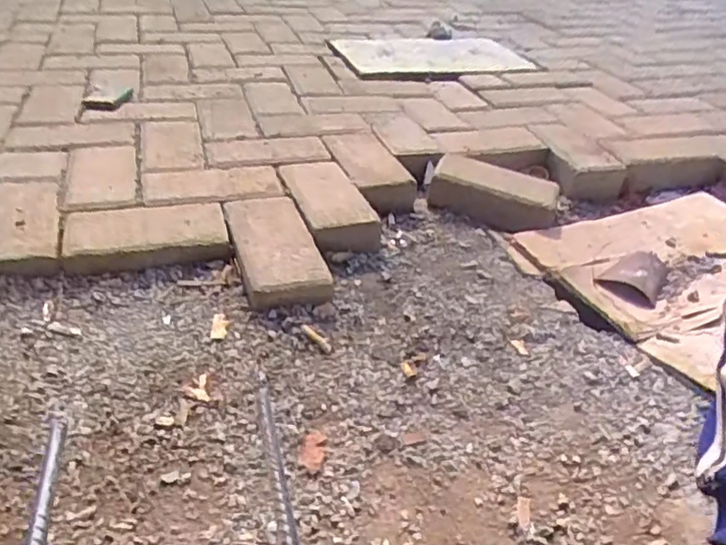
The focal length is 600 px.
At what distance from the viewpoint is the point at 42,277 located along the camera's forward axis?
2.387 feet

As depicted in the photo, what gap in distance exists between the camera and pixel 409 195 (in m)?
1.04

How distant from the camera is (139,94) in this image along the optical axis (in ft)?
3.73

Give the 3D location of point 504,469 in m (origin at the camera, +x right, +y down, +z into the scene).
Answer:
(0.142, 0.198, 0.604)

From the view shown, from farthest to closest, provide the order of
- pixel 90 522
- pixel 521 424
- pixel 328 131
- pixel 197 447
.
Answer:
pixel 328 131 → pixel 521 424 → pixel 197 447 → pixel 90 522

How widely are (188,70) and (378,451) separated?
97.6cm

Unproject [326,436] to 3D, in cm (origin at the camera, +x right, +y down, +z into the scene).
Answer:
(-3.7, 16.9, 61.6)

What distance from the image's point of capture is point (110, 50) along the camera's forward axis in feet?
4.24

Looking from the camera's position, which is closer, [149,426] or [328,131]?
[149,426]

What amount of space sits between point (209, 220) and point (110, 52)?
69.4 centimetres

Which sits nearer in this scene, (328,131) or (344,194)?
(344,194)

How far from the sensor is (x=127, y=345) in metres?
0.69

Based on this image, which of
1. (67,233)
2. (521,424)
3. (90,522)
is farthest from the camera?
(67,233)

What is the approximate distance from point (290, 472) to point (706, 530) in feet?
1.29

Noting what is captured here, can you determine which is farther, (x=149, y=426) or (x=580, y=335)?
(x=580, y=335)

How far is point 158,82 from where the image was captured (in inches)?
46.35

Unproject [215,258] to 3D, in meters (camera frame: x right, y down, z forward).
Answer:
(-0.196, -0.018, 0.792)

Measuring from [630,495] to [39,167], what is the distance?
0.88m

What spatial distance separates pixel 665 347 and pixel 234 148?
71.4 centimetres

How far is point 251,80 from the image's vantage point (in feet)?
4.17

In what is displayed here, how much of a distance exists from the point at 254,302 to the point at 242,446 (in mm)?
203

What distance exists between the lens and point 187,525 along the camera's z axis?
52.1cm

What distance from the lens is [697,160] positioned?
4.073ft
